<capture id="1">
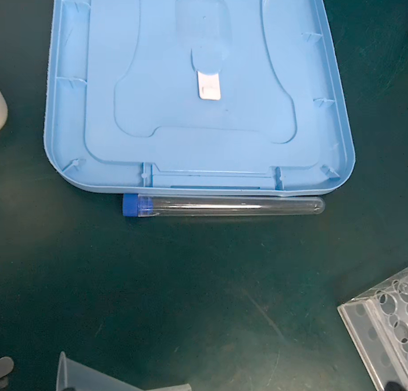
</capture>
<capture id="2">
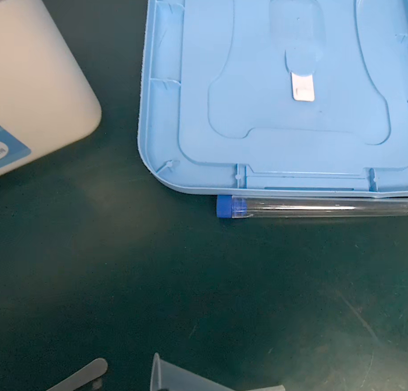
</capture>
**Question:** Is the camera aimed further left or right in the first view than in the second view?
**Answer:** Right.

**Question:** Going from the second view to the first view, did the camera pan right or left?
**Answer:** Right.

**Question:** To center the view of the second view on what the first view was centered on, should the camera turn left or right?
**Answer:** Right.

